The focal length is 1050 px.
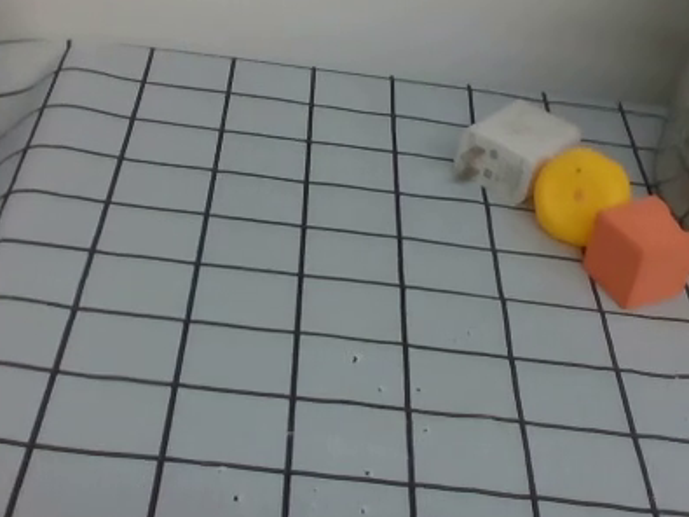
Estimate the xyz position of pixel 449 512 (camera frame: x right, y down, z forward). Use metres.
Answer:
(0.039, 0.095, 0.388)

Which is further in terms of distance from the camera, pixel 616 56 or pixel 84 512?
pixel 616 56

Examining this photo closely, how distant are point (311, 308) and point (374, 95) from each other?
22.0 cm

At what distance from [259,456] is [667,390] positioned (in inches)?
7.45

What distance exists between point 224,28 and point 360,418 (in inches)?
13.21

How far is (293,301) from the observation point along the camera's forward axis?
47.6 cm

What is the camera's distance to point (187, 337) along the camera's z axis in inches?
17.53

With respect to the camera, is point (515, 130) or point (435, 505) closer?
point (435, 505)

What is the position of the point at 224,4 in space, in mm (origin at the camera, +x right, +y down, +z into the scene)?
(-74, -156, 662)

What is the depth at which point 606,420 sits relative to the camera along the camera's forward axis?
0.444m

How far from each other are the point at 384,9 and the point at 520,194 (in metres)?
0.169

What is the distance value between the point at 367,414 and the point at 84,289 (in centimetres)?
13.8

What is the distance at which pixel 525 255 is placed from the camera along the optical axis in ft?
1.759

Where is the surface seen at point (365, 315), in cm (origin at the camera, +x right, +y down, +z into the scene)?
(1.0, 2.6, 47.6)

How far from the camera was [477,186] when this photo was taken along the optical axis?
585 mm

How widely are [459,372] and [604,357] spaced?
0.239ft

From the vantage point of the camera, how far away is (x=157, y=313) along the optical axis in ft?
1.493

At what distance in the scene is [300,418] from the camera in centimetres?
41.6

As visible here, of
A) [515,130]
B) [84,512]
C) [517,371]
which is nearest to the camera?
[84,512]

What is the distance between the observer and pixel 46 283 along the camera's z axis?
46.1 cm

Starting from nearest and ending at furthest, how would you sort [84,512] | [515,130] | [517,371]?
[84,512], [517,371], [515,130]

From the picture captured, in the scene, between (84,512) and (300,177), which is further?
(300,177)

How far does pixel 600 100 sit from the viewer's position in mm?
695
